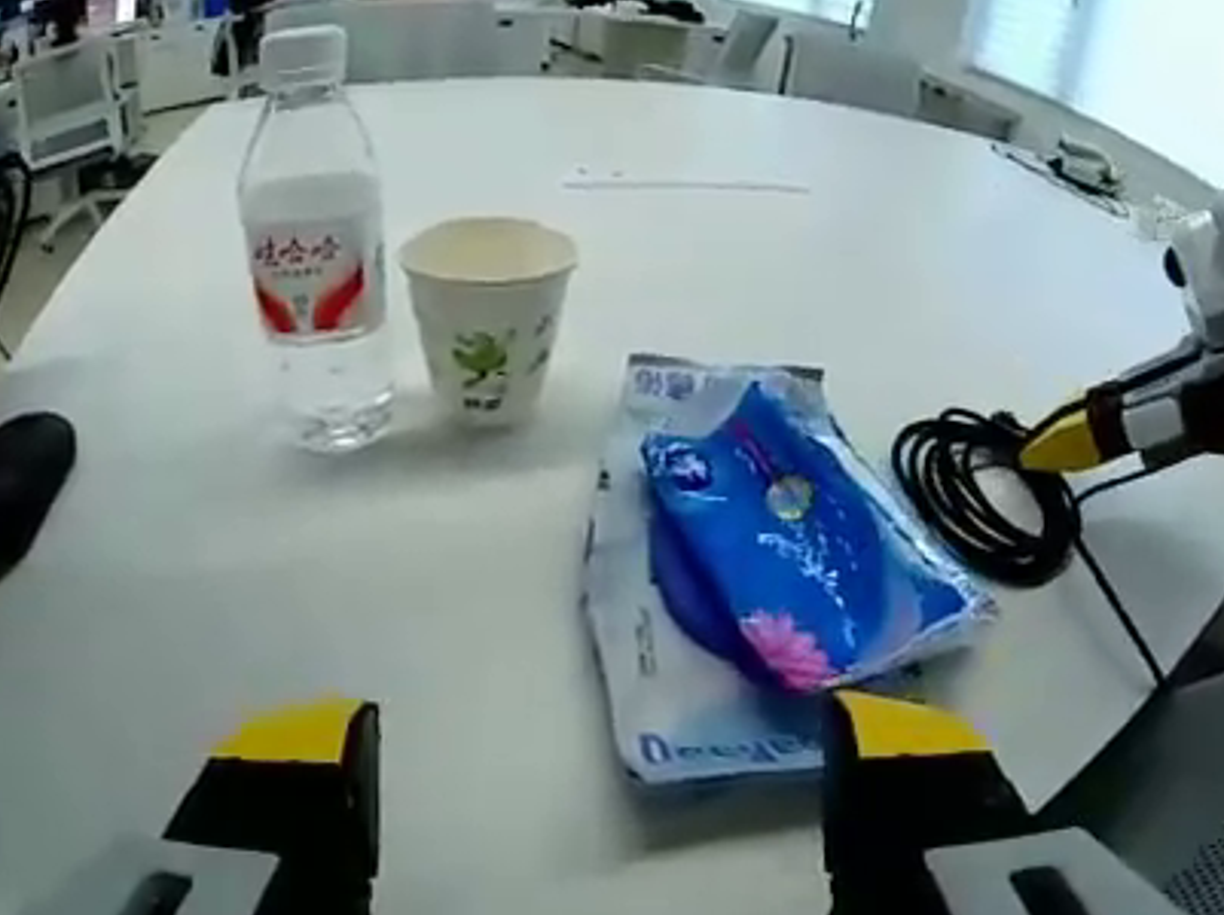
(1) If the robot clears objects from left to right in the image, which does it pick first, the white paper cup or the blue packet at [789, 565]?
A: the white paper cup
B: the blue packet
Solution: A
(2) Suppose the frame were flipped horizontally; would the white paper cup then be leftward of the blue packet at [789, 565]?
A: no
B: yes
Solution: A
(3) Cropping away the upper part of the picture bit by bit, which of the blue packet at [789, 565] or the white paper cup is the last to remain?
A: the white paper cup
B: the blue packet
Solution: B
